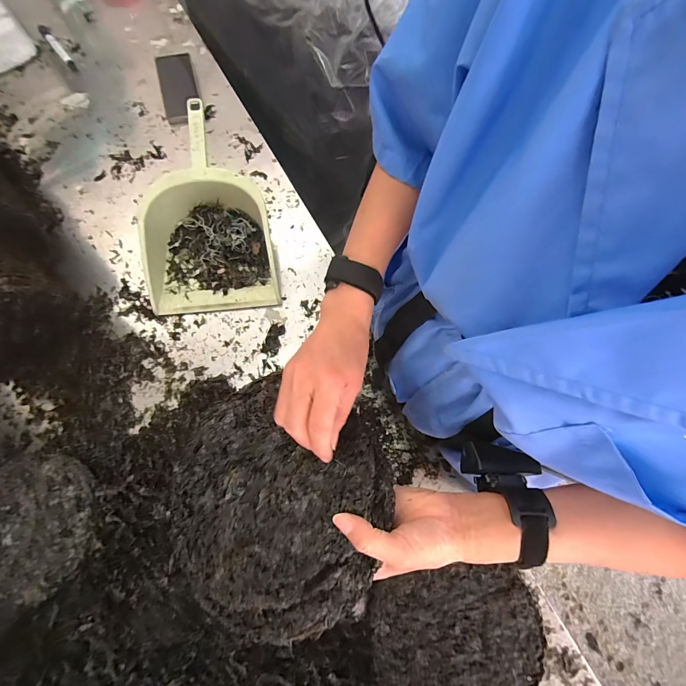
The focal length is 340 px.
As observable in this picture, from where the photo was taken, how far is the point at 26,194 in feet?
2.004

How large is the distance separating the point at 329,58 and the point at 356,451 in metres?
0.819

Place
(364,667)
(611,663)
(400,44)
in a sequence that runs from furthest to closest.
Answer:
1. (611,663)
2. (364,667)
3. (400,44)

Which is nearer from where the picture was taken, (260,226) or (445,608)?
(445,608)

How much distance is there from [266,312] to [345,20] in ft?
1.932

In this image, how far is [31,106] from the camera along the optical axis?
707 millimetres

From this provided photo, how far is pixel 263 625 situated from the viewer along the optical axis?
0.842 ft

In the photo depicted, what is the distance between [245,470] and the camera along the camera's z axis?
0.322m

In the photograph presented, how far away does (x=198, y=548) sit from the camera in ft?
0.955

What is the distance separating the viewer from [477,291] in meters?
0.194

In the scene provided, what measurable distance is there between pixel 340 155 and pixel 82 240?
61.7 cm

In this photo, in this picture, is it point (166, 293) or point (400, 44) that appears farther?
point (166, 293)

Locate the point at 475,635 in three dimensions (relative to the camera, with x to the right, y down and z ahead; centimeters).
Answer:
(15.9, 35.2, 40.5)

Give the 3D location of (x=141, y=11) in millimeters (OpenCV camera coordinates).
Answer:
(-460, -758, 767)

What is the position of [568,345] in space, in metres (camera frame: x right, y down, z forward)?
(0.099, 0.001, 0.147)

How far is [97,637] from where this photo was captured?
1.416ft

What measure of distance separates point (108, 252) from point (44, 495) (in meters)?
0.413

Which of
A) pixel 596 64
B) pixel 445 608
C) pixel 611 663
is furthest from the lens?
pixel 611 663

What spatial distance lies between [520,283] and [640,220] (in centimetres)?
5.3

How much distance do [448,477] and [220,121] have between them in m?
0.831

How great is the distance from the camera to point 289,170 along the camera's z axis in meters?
1.013

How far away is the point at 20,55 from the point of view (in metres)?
0.704

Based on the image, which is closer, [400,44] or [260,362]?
[400,44]
